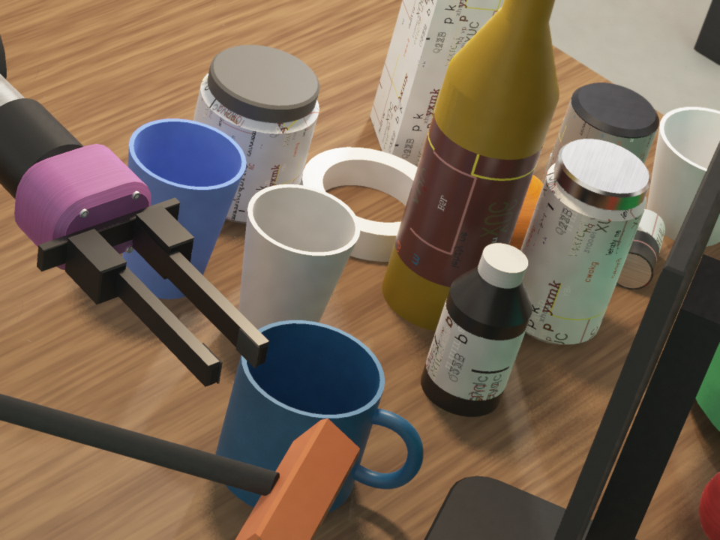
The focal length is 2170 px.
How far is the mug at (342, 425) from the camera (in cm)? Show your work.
True span ≈ 12.6 cm
Opposite edges: (237, 370), (420, 466)
Span in the image = √((420 − 237)² + (466 − 370)²) = 207 px
Depth = focal length × true span / span in the image = 2170 × 12.6 / 207 = 132.1 cm
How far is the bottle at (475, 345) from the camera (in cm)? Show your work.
True span ≈ 12.2 cm
Opposite edges: (453, 413), (509, 245)
Span in the image = √((509 − 453)² + (413 − 245)²) = 177 px
Depth = focal length × true span / span in the image = 2170 × 12.2 / 177 = 149.6 cm
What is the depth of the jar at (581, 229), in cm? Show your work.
True span ≈ 14.6 cm
Opposite edges: (539, 339), (614, 144)
Span in the image = √((614 − 539)² + (339 − 144)²) = 209 px
Depth = focal length × true span / span in the image = 2170 × 14.6 / 209 = 151.6 cm
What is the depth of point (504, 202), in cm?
144.6
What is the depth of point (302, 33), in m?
1.777
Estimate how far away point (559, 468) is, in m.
1.424
